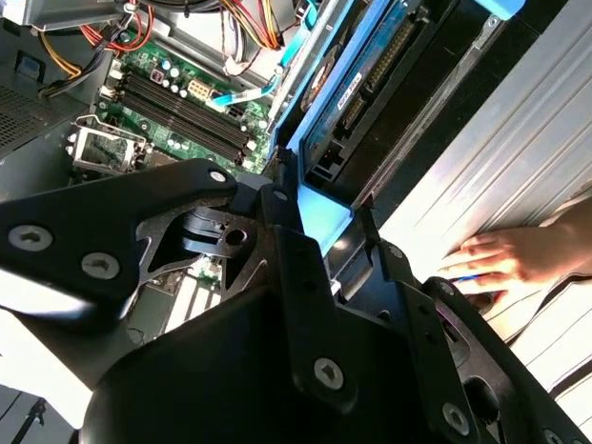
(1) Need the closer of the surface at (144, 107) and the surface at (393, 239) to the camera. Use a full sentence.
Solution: Of the surface at (144, 107) and the surface at (393, 239), the camera is closer to the surface at (144, 107).
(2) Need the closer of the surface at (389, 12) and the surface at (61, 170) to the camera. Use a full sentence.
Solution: Of the surface at (389, 12) and the surface at (61, 170), the camera is closer to the surface at (389, 12).
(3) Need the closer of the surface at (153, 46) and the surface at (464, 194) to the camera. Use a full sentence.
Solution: Of the surface at (153, 46) and the surface at (464, 194), the camera is closer to the surface at (153, 46).
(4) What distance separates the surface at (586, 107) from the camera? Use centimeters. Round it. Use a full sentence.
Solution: The distance from the camera to the surface at (586, 107) is 39 centimetres.
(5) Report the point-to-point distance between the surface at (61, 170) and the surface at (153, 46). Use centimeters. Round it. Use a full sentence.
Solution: As the crow flies, the surface at (61, 170) to the surface at (153, 46) is 16 centimetres.
